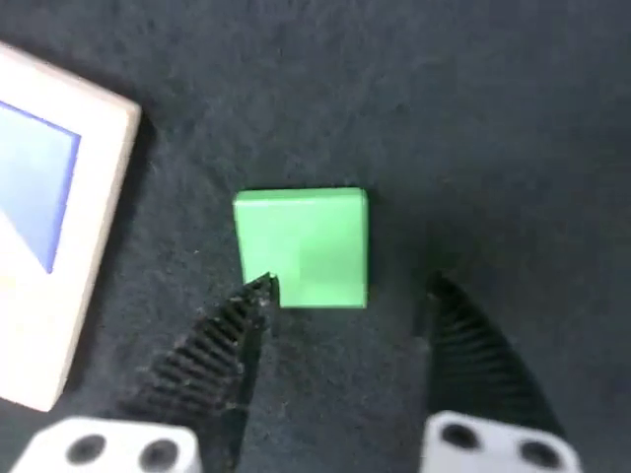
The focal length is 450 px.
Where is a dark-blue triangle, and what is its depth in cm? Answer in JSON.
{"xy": [37, 150], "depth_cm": 12.0}
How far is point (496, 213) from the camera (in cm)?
13.4
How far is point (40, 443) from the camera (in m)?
0.072
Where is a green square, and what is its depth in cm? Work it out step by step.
Location: (301, 236)
Edge pixels: (240, 247), (366, 247)
Size in pixels = 366 - 240 = 126 px
Real size ~ 3.7 cm
Depth = focal length * real size / size in pixels = 450 * 3.7 / 126 = 13.2 cm
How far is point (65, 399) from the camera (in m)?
0.174
